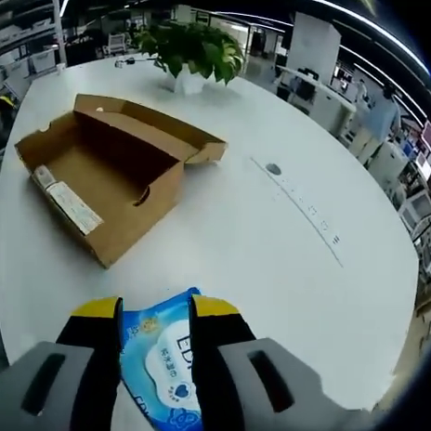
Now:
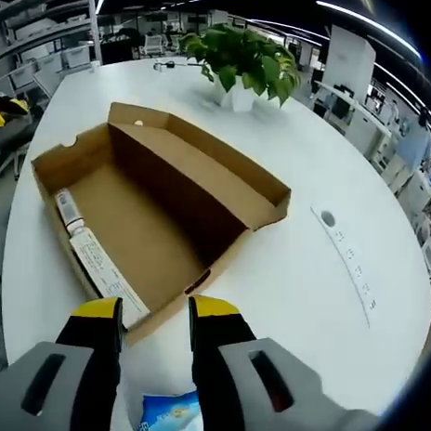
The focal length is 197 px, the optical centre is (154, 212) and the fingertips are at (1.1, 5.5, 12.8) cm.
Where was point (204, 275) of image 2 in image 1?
[146, 193]
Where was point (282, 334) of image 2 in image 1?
[241, 264]
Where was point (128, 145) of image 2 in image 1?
[92, 126]
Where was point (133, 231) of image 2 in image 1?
[98, 188]
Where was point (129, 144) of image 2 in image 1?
[92, 125]
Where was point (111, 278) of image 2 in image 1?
[80, 209]
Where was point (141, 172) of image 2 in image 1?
[103, 144]
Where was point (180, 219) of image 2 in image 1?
[135, 174]
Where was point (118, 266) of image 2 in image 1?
[84, 200]
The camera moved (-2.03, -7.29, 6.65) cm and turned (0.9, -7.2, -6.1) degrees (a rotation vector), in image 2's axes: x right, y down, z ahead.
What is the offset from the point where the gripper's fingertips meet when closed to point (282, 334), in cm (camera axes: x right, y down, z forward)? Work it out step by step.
In image 1: (241, 264)
Lens distortion: too large to triangulate
Depth by eye ≈ 17.6 cm
Right of the camera ≈ 16.5 cm
Down from the camera ≈ 15.8 cm
From the fingertips = (right, down, depth) - fingertips = (16.5, 15.8, 17.6) - (1.1, 5.5, 12.8) = (15.4, 10.3, 4.8) cm
Is that point where the fingertips would close? no
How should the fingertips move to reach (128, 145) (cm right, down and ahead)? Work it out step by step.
In image 1: (92, 126)
Lens distortion: too large to triangulate
Depth by eye ≈ 29.7 cm
Right of the camera ≈ -4.2 cm
Down from the camera ≈ -10.7 cm
From the fingertips = (right, down, depth) - fingertips = (-4.2, -10.7, 29.7) - (1.1, 5.5, 12.8) = (-5.3, -16.2, 16.9) cm
Is that point where the fingertips would close? no
